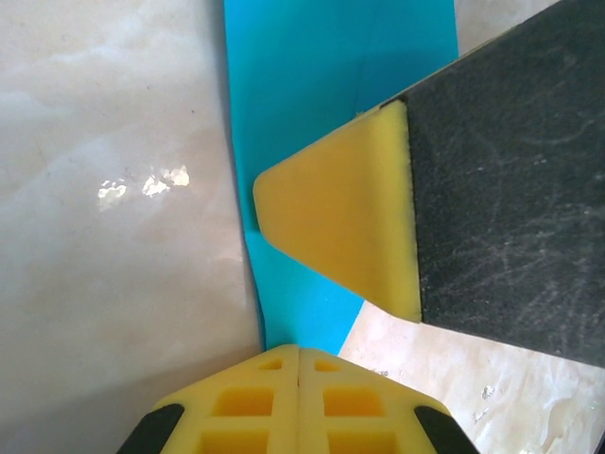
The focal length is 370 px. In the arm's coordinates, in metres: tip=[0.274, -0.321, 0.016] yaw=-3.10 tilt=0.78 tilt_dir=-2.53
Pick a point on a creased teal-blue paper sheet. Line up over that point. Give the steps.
Creased teal-blue paper sheet: pixel (314, 61)
Going straight down, the gripper lands at: (290, 361)
Gap right in the image ≈ 0.007 m
Gap up in the image ≈ 0.078 m
Image right, in the arm's axes = (cos(yaw), sin(yaw)) = (cos(-3.10), sin(-3.10)) = (-0.999, -0.042)
Image up, in the arm's axes = (-sin(yaw), cos(yaw)) = (0.042, -0.999)
Move = gap right × image right + gap up × image up = 0.007 × (-0.999, -0.042) + 0.078 × (0.042, -0.999) = (-0.004, -0.078) m
Target = tip + move = (0.274, -0.321) + (-0.004, -0.078) = (0.270, -0.399) m
Length of the move = √((-0.004)² + (-0.078)²) = 0.078 m
Already lined up (within 0.02 m)? 0.078 ≥ 0.02, so no
